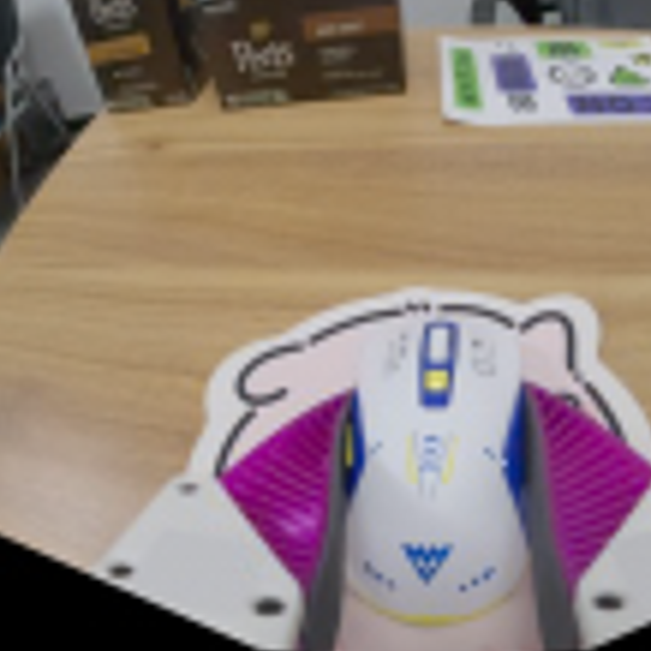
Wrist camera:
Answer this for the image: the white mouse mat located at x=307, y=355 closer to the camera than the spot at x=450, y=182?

yes

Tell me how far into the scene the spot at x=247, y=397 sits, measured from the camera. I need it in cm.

about 23.3 centimeters

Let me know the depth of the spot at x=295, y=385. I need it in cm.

about 23.3 centimeters

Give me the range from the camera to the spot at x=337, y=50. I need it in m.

about 0.335 meters

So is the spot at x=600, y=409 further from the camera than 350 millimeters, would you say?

no

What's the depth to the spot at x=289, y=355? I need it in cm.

about 24.2 centimeters

